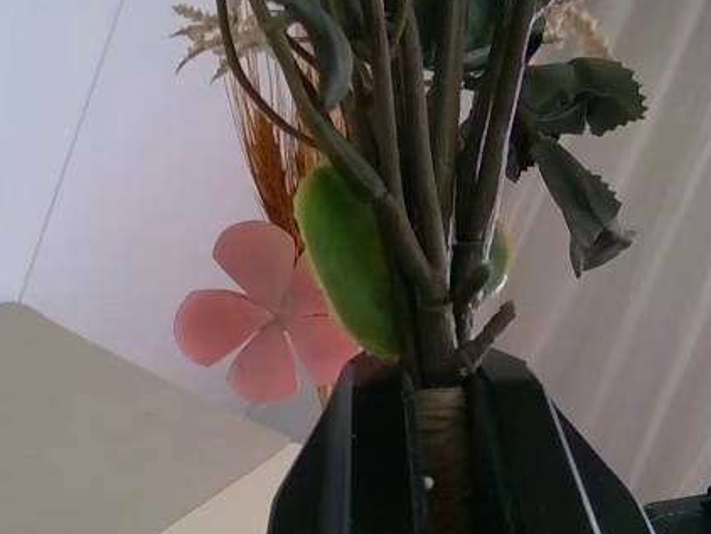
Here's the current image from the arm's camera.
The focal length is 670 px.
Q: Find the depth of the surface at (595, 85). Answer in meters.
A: 0.115 meters
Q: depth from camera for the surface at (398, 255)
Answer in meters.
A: 0.086 meters
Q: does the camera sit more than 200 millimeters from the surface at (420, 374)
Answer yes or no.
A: no
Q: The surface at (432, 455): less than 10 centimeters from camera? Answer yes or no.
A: yes
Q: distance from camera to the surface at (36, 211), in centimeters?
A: 80.8 centimeters
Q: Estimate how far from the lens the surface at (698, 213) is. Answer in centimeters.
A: 114.4 centimeters
